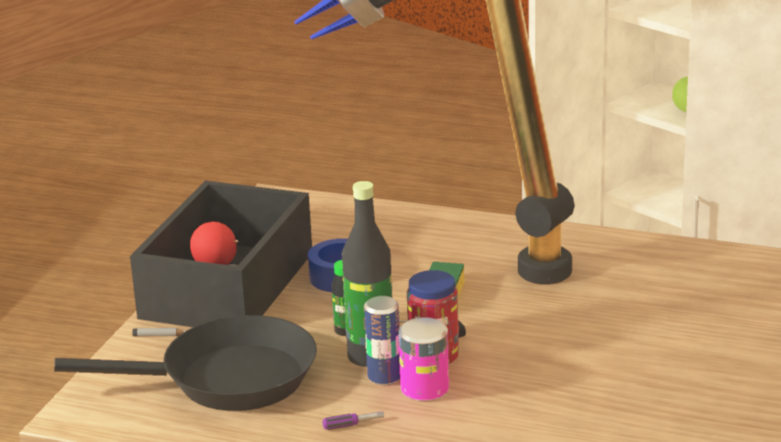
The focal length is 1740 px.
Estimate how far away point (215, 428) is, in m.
2.612
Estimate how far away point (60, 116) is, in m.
5.657
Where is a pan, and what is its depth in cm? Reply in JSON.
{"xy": [225, 362], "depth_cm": 277.5}
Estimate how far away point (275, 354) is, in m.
2.793
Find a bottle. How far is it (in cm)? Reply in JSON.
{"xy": [363, 271], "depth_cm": 267.6}
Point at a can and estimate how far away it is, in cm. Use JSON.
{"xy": [382, 340], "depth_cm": 266.3}
